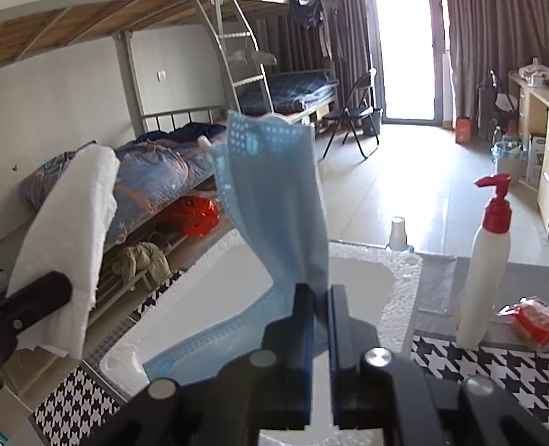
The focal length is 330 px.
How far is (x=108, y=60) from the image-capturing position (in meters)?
2.06

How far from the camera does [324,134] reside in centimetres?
336.3

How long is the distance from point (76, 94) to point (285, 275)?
2.46 metres

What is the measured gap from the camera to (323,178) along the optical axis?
2.59 metres

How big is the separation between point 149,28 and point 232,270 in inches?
110.20

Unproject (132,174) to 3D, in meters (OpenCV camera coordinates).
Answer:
(-0.610, -0.198, 1.305)

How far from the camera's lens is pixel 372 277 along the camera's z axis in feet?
0.74

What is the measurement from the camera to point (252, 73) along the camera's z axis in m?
1.97

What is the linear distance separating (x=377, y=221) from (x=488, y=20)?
8.288 feet

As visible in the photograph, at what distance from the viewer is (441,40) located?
2795 mm

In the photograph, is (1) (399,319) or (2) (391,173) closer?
(1) (399,319)

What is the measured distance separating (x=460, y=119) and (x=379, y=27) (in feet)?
4.54

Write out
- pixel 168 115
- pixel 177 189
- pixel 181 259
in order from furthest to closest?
pixel 168 115 → pixel 181 259 → pixel 177 189

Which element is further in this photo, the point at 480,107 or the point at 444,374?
the point at 480,107

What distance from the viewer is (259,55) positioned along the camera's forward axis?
1.86 m

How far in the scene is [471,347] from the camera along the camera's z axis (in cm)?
30.1

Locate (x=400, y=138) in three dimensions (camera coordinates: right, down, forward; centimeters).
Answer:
(126.6, -85.5, 309.9)
